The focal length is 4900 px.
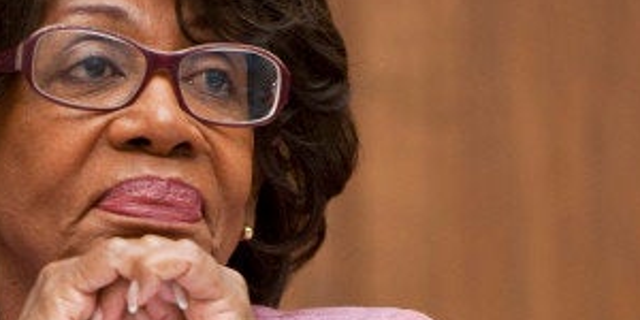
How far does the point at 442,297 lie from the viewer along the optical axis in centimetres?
720

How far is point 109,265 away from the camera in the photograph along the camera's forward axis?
4.10 m

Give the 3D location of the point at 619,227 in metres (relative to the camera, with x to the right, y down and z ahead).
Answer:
(0.44, 0.10, 7.15)

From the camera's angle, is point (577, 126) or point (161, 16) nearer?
point (161, 16)

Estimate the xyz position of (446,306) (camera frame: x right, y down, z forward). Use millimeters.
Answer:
(186, 214, 7189)

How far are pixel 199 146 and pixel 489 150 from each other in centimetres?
295

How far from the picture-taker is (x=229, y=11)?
14.4ft

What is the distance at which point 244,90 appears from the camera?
171 inches

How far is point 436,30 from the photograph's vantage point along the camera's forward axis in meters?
7.22

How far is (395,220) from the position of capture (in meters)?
7.19

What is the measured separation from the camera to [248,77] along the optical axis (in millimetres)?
4354

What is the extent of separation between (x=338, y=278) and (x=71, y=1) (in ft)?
8.86

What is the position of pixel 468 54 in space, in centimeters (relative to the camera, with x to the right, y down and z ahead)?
(22, -16, 721)

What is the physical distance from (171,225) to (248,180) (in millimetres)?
203

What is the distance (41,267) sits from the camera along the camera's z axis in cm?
443

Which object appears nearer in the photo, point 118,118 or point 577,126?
point 118,118

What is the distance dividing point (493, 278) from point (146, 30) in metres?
2.96

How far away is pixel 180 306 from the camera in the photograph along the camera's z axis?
4.16 m

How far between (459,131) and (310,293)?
413 millimetres

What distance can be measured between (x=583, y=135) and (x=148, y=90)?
3.00m

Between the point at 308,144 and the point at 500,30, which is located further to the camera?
the point at 500,30
